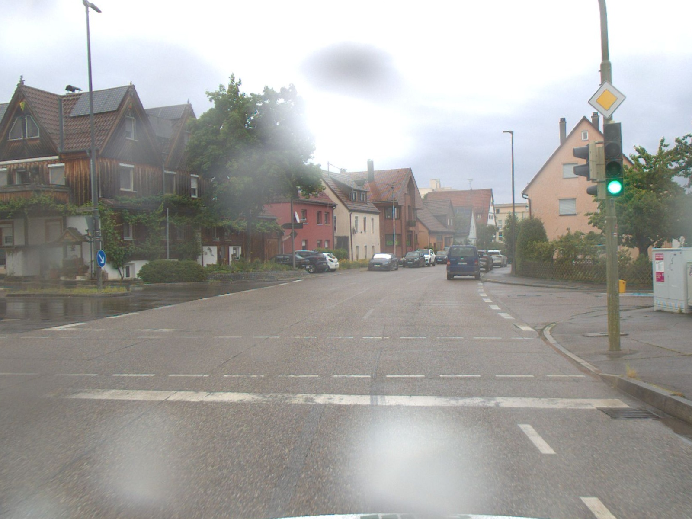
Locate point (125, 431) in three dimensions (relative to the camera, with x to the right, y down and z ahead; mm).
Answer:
(-1941, 1441, 6256)

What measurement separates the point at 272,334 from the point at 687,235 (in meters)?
25.8

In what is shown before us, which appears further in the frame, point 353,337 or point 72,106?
point 72,106

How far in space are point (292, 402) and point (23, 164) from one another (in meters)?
34.0

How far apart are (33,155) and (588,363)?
112 feet

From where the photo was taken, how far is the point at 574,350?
11.3 meters

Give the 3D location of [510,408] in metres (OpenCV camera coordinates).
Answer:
(1.68, 1.44, 7.05)

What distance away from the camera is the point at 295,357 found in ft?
35.0

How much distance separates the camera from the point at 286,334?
13.6m

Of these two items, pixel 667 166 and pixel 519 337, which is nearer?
pixel 519 337

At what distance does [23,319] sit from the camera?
3464cm

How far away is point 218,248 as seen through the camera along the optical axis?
45.4 meters

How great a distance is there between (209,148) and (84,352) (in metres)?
27.8

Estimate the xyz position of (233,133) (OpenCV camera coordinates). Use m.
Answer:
(-6.05, -6.47, 38.02)

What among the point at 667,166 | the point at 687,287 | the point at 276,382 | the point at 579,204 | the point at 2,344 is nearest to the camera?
the point at 276,382

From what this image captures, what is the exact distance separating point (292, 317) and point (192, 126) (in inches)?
945

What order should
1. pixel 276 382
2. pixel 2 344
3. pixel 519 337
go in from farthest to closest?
pixel 519 337, pixel 2 344, pixel 276 382

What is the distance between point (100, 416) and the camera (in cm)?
676

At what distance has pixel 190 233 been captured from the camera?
42.6 meters

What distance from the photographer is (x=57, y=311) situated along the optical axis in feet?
121

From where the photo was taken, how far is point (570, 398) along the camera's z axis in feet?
24.6

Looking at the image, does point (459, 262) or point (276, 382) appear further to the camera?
point (459, 262)

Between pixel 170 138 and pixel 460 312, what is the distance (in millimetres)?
26755
